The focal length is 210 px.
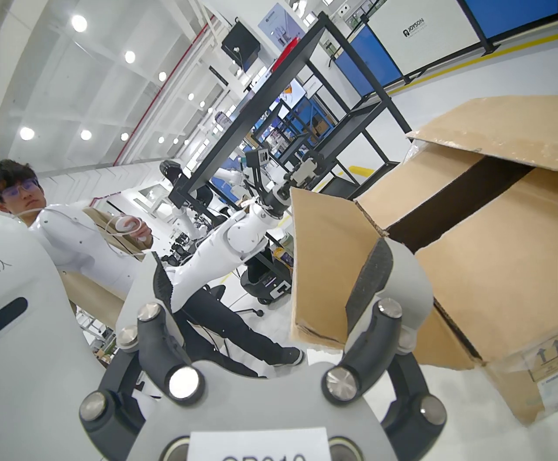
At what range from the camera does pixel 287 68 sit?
0.68 m

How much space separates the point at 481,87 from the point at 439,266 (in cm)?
236.0

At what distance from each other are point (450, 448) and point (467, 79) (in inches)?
108.21

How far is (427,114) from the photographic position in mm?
1806

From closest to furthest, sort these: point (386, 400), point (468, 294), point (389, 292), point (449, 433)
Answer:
1. point (389, 292)
2. point (468, 294)
3. point (449, 433)
4. point (386, 400)

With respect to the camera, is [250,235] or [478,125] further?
[250,235]

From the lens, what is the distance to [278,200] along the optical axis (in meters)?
0.44

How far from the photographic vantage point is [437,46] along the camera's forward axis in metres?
2.02

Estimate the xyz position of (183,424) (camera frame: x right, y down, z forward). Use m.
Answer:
(-0.024, 0.052, 0.058)

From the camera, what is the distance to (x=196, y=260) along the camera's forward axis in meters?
0.56

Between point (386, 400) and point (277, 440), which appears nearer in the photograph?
point (277, 440)

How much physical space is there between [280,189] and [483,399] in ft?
1.36

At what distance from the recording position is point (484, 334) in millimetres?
132

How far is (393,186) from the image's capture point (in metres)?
0.31

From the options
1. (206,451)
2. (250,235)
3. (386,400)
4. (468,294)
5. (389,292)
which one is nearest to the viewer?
(206,451)

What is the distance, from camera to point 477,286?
15.1 centimetres

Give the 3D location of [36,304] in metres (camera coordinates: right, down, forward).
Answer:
(-0.326, 0.091, 0.278)

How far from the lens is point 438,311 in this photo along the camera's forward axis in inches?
6.50

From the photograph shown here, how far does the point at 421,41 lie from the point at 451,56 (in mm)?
389

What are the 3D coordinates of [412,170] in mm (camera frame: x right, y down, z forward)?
(212, -97, 300)

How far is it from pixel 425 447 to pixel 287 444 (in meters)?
0.04

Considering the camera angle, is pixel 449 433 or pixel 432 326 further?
pixel 449 433

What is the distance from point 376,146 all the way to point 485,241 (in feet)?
3.71
